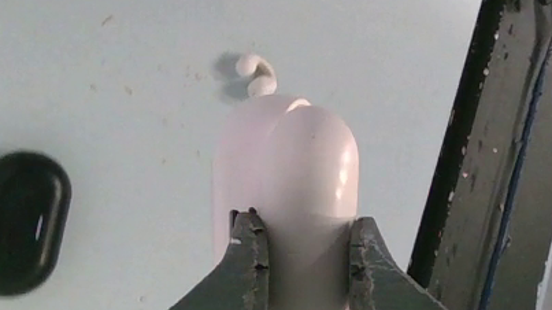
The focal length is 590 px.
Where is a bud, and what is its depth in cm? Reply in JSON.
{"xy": [255, 73], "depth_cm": 35.4}
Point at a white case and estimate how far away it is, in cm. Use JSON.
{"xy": [288, 224], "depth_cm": 13.3}
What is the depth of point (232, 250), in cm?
11.7
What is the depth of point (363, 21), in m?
0.400
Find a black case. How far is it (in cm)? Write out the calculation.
Location: (17, 221)
Edges: (0, 295), (32, 152)
Size in the image = √((32 − 0)² + (295 − 152)²) = 147 px
Actual size ≈ 6.5 cm
Depth = focal length × actual size ÷ size in the image = 590 × 6.5 ÷ 147 = 26.1 cm
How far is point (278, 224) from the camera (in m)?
0.133
